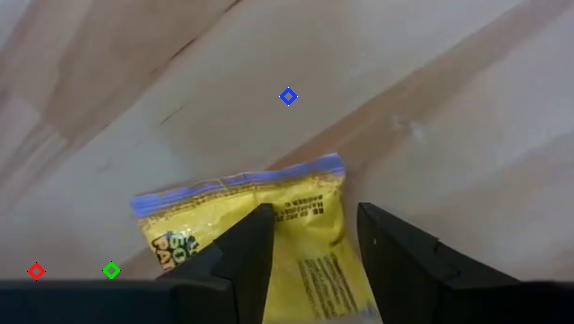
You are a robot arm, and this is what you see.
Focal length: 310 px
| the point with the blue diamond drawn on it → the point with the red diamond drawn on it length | 14 cm |
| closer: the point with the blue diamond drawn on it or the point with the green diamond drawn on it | the point with the blue diamond drawn on it |
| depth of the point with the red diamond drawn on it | 14 cm |
